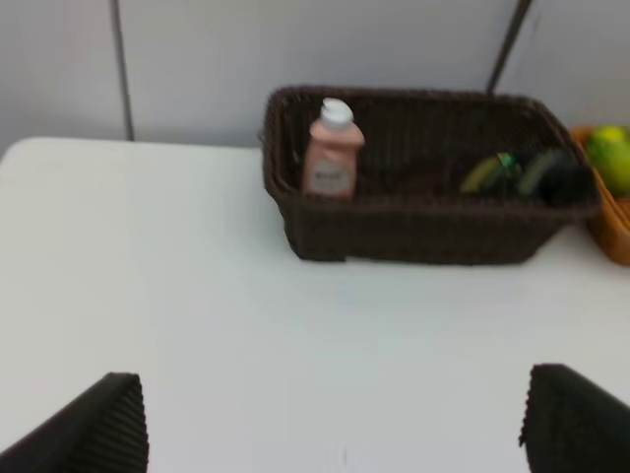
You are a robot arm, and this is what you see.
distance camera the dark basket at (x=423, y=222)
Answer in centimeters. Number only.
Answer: 50.8
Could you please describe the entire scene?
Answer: A dark brown basket stands toward the back of a white table, with a white-capped pink bottle at its left end and several green and dark items toward its right. Part of an orange container with something yellow-green in it is visible at the right edge, and a pale grey surface lies behind the table. Two dark gripper fingers appear in the lower corners of the view.
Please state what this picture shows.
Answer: The picture shows a dark brown basket holding a pink bottle with a white cap and some green and dark items, placed on a white table.
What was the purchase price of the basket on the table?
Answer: The price of the basket cannot be determined from the photo.
